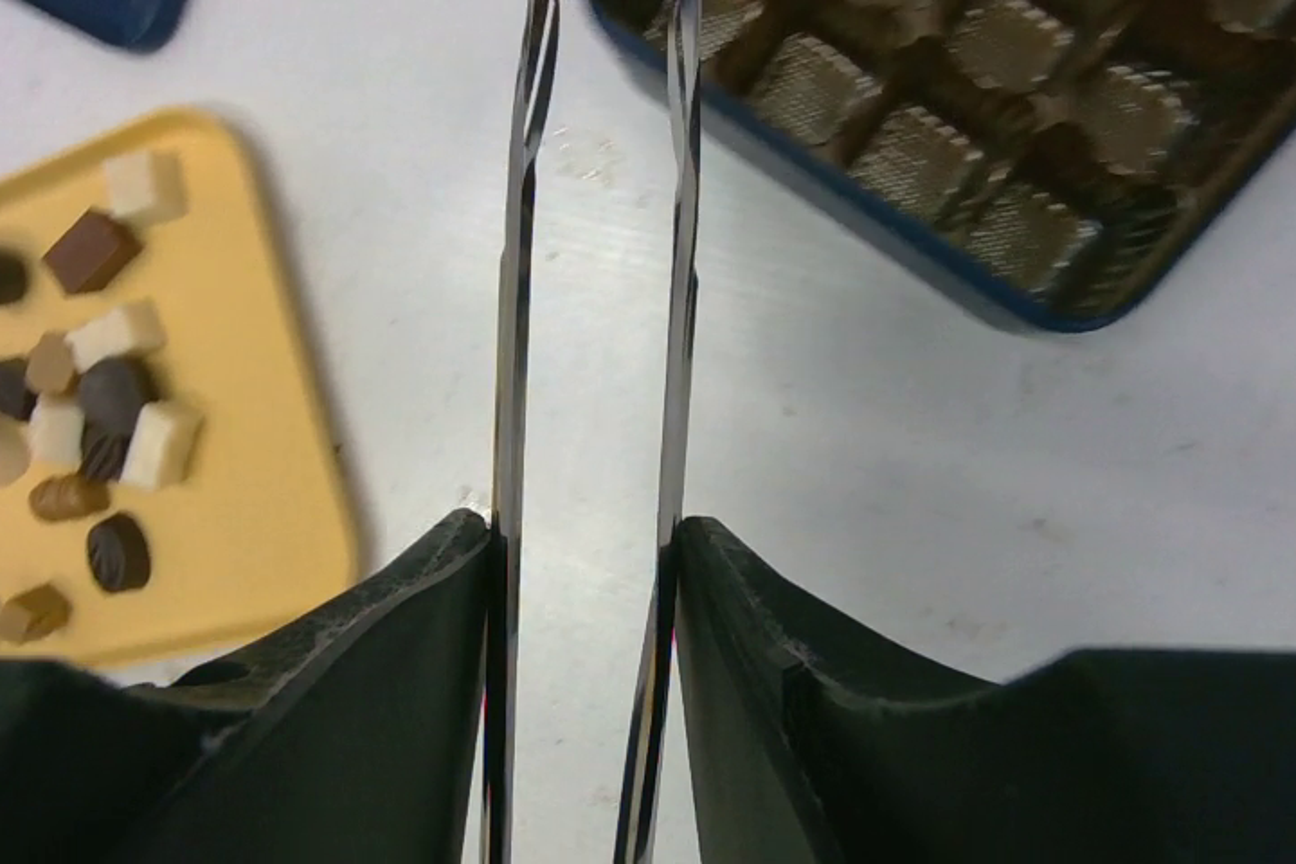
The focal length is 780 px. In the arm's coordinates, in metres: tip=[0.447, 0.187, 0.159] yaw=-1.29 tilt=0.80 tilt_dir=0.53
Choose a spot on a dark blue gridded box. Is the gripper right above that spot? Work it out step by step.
Dark blue gridded box: at (1039, 134)
Going straight down, the gripper lands at: (684, 443)
Offset right in the image ≈ 0.102 m
Offset up in the image ≈ 0.092 m
Image right, in the arm's axes = (cos(yaw), sin(yaw)) = (cos(-1.29), sin(-1.29)) = (0.277, -0.961)
Image up, in the arm's axes = (-sin(yaw), cos(yaw)) = (0.961, 0.277)
Move = offset right * image right + offset up * image up = 0.102 * (0.277, -0.961) + 0.092 * (0.961, 0.277) = (0.117, -0.073) m
Target = tip + move = (0.447, 0.187) + (0.117, -0.073) = (0.564, 0.114) m
Distance to move = sqrt(0.117^2 + (-0.073)^2) = 0.138 m
Lined up (within 0.02 m)? 0.138 >= 0.02, so no
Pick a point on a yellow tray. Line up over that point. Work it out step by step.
Yellow tray: at (251, 531)
Going straight down, the gripper lands at: (684, 443)
Offset right in the image ≈ -0.188 m
Offset up in the image ≈ -0.043 m
Image right, in the arm's axes = (cos(yaw), sin(yaw)) = (cos(-1.29), sin(-1.29)) = (0.277, -0.961)
Image up, in the arm's axes = (-sin(yaw), cos(yaw)) = (0.961, 0.277)
Move = offset right * image right + offset up * image up = -0.188 * (0.277, -0.961) + (-0.043) * (0.961, 0.277) = (-0.093, 0.169) m
Target = tip + move = (0.447, 0.187) + (-0.093, 0.169) = (0.354, 0.356) m
Distance to move = sqrt((-0.093)^2 + 0.169^2) = 0.193 m
Lined up before moving (within 0.02 m)? 0.193 >= 0.02, so no
